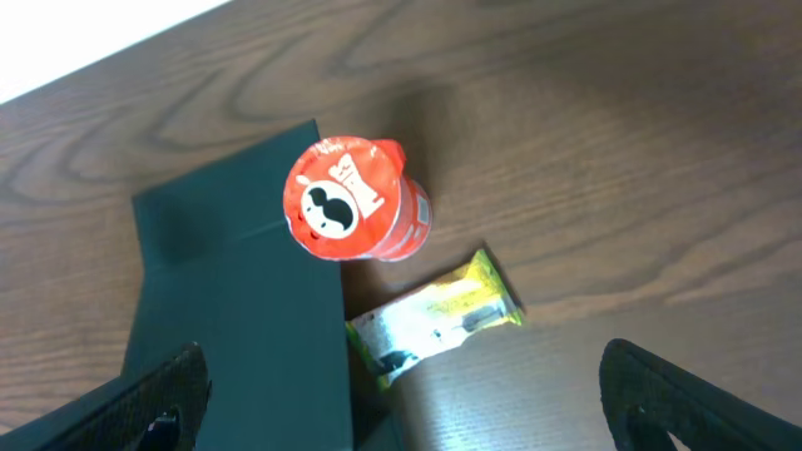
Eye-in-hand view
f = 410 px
From where the picture was taken, the yellow-green snack packet at <419, 326> is about 28 centimetres away.
The separation between the fingertips and the can at <357, 208> measures 14 centimetres.
In this image, the yellow-green snack packet at <419, 326> sits on the gripper's right.
